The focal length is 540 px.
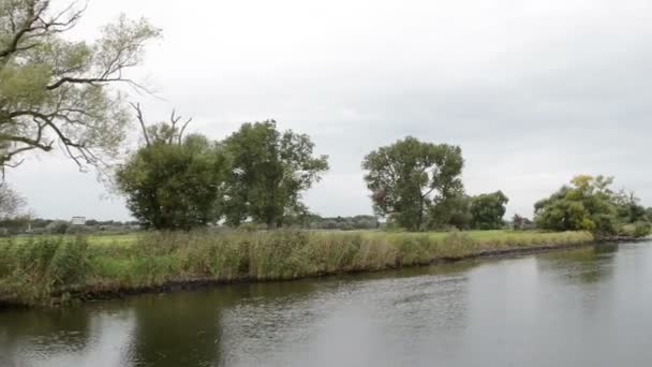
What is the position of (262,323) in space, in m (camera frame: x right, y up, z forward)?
(-1.89, -4.14, 15.88)

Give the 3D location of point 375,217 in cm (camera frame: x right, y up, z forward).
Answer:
(650, -440, 7000)

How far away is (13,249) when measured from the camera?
19.2m

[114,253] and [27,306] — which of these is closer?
[27,306]

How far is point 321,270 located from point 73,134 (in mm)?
14175

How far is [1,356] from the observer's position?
1216cm

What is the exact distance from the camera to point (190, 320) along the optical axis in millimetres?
16516

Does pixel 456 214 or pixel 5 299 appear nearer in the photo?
pixel 5 299

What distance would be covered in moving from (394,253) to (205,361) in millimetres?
23314

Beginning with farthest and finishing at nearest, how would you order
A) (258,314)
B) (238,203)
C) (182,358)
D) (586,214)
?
(586,214)
(238,203)
(258,314)
(182,358)

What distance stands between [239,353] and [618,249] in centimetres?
5317

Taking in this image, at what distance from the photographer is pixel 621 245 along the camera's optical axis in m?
64.4

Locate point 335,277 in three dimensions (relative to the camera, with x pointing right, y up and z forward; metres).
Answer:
(0.49, -5.08, 29.06)

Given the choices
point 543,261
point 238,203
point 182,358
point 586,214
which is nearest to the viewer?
point 182,358

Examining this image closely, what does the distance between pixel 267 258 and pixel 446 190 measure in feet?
138

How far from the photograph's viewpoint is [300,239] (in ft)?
95.6

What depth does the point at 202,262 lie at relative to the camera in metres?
25.2

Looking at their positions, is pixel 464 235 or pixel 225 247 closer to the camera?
pixel 225 247

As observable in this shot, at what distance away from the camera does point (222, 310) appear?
720 inches

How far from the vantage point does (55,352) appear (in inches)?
498

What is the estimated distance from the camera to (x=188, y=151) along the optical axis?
3300cm

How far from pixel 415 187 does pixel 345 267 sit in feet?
115

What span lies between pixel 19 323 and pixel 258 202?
3837 cm
